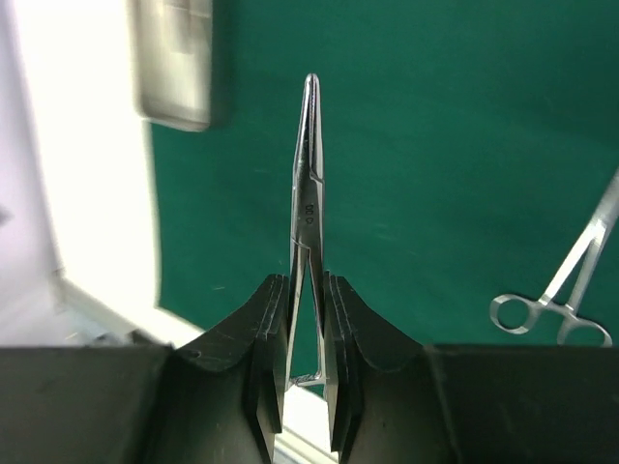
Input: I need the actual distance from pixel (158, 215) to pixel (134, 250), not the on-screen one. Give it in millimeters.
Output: 83mm
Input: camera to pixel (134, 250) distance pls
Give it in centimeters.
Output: 48.0cm
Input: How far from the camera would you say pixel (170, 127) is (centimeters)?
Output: 37.0cm
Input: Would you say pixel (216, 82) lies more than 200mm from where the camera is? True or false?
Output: true
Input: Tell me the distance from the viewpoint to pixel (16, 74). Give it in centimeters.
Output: 48.0cm
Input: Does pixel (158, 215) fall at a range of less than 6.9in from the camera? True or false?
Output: false
